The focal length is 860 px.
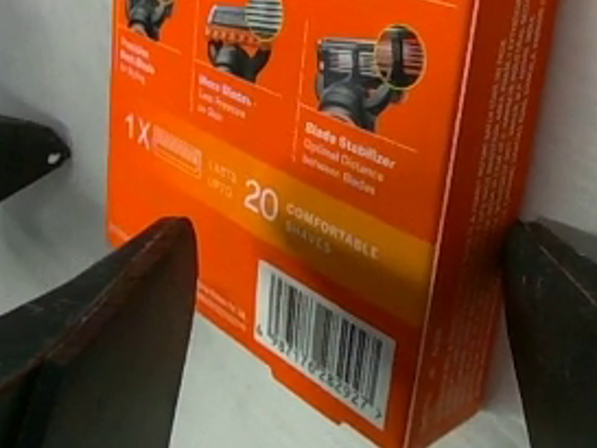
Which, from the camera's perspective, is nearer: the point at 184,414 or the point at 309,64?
the point at 309,64

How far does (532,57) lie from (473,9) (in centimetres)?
2.0

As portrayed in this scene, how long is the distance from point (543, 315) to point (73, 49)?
18.8cm

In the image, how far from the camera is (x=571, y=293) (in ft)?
0.345

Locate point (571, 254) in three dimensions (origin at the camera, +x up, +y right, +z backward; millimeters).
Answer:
(-4, 38, -119)

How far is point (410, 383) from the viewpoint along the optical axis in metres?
0.143

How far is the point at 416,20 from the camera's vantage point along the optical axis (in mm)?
124

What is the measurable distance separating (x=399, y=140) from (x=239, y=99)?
0.038 m

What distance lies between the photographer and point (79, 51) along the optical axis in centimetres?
25.9

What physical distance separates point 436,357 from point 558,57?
0.174 feet

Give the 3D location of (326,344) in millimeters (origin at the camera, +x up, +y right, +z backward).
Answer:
(-21, 5, -154)

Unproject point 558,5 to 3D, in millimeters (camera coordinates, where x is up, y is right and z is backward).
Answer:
(35, 42, -134)

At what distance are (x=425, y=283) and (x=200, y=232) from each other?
57mm

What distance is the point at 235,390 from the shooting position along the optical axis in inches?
9.20

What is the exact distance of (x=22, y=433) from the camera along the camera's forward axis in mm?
81

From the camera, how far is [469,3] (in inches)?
4.59

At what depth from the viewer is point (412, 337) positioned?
140mm

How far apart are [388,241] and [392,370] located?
0.072 feet

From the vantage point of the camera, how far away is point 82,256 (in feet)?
0.940

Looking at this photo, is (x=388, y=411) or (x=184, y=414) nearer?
(x=388, y=411)
